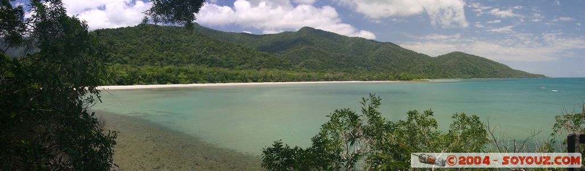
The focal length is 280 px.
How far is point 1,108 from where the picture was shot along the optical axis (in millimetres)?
2520

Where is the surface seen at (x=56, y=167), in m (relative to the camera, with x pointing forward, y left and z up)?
(2.91, 2.50, -0.86)

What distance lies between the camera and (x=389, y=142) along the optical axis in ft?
14.1

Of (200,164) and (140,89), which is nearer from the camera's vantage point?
(200,164)

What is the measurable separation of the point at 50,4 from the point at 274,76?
6460 cm

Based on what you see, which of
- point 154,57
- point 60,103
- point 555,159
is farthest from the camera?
point 154,57

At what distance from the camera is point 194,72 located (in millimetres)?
55000

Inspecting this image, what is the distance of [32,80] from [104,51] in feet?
2.72

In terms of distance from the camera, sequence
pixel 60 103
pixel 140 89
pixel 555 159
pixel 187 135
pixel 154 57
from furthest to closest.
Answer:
pixel 154 57
pixel 140 89
pixel 187 135
pixel 555 159
pixel 60 103

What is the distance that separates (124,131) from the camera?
429 inches

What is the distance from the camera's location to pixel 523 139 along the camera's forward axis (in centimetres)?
1069

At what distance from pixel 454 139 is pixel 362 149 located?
1.67 meters

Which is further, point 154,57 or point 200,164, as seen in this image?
point 154,57

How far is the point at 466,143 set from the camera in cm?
460

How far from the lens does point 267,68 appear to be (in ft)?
261

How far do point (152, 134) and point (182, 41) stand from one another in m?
68.2

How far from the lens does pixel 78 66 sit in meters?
2.93

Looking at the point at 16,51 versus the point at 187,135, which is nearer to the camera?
the point at 16,51

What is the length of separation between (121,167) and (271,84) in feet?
182

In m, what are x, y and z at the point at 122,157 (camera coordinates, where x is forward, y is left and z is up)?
(7.13, 4.41, -1.85)

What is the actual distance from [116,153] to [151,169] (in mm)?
1816

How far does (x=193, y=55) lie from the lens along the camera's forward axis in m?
69.3

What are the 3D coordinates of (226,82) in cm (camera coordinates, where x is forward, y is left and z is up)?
(5878, 1403, 55)
